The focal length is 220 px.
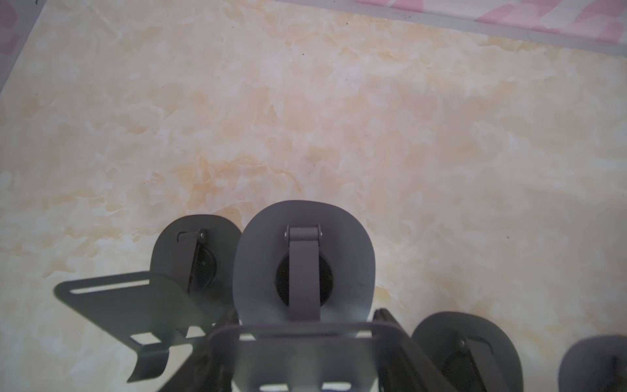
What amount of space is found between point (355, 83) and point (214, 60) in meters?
0.141

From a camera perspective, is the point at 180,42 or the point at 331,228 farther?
the point at 180,42

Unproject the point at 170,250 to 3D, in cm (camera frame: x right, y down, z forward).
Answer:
(-11.3, 4.3, 18.5)

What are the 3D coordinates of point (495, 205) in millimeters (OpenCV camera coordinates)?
(159, 7, 182)

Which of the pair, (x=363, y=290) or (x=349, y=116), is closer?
(x=363, y=290)

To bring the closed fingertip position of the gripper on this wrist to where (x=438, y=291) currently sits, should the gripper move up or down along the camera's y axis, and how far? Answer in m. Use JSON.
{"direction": "down", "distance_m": 0.019}

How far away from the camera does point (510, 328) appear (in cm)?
16.5

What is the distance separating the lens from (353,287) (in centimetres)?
12.5

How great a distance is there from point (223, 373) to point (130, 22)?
1.047 feet

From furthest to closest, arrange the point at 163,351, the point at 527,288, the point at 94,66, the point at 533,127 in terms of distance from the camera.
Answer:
the point at 94,66
the point at 533,127
the point at 527,288
the point at 163,351

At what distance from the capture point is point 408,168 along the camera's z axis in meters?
0.191

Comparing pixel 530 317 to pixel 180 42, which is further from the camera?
pixel 180 42

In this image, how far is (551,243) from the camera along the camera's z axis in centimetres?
17.5

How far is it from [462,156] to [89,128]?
1.136ft

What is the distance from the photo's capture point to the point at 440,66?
0.208m

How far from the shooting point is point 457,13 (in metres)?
0.229

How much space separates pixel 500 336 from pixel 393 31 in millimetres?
263

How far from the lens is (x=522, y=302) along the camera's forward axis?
16.8 centimetres

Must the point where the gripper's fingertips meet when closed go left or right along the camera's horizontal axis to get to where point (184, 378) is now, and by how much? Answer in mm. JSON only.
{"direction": "left", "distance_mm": 32}

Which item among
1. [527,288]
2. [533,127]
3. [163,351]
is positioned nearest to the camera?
[163,351]

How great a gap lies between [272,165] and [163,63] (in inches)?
6.01

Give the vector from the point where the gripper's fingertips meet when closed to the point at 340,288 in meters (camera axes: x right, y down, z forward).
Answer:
(0.021, -0.002, 0.030)

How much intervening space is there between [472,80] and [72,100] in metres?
0.388

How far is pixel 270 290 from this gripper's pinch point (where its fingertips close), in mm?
40

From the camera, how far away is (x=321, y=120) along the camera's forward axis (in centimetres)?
20.2

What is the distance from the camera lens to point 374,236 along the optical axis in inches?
7.15

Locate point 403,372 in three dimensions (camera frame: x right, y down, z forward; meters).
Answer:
(0.029, 0.048, 0.064)
